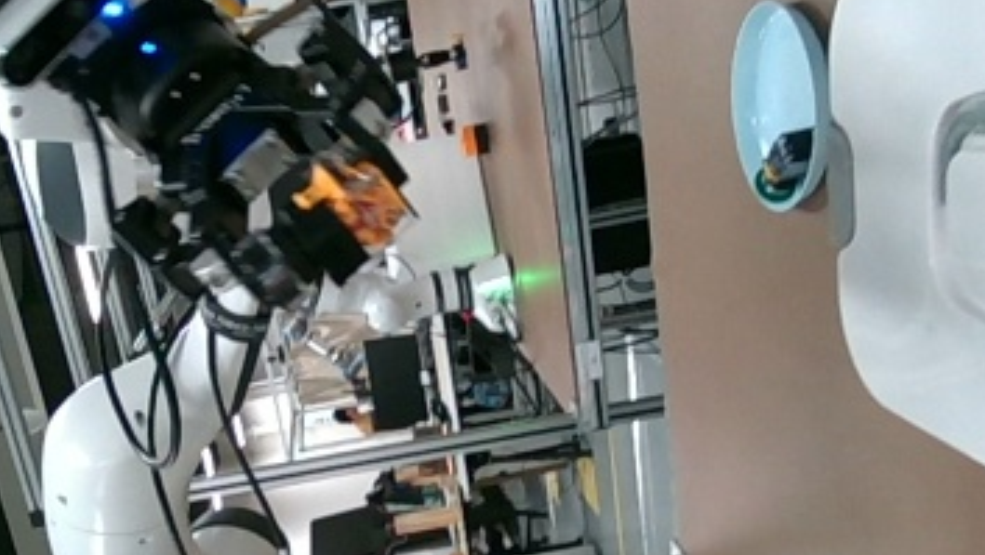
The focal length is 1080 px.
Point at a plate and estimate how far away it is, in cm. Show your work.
Position in the image: (779, 59)
Opposite edges: (779, 4), (779, 210)
Size in the image = 210 - 4 = 206 px
Physical size ≈ 18.1 cm
Distance from the camera = focal length × physical size / size in the image = 1080 × 18.1 / 206 = 94.9 cm
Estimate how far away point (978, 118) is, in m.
0.442
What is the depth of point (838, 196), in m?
0.582
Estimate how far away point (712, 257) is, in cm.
126.5
